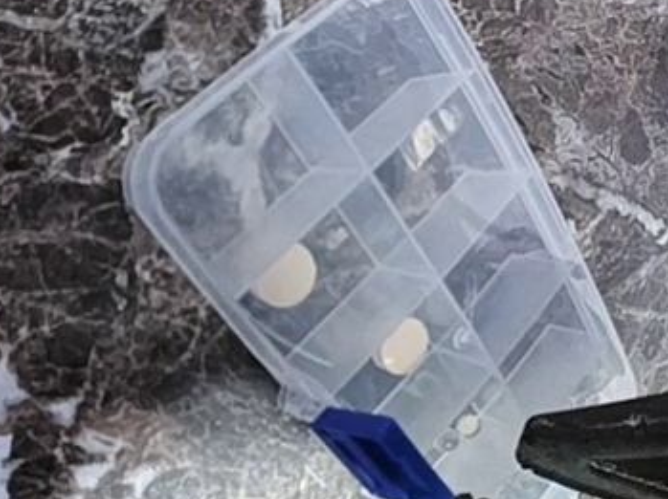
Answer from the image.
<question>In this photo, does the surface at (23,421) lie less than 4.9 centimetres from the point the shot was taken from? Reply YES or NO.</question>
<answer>NO</answer>
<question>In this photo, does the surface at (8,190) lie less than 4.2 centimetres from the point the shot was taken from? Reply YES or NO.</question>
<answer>NO</answer>
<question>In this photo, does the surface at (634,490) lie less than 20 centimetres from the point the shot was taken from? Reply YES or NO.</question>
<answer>YES</answer>
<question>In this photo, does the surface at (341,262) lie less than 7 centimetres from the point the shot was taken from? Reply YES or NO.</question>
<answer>NO</answer>
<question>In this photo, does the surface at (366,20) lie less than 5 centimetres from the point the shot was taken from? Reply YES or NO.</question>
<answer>NO</answer>
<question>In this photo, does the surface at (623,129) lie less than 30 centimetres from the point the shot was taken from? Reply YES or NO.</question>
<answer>YES</answer>
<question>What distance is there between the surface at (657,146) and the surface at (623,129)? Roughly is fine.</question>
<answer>Approximately 2 centimetres</answer>
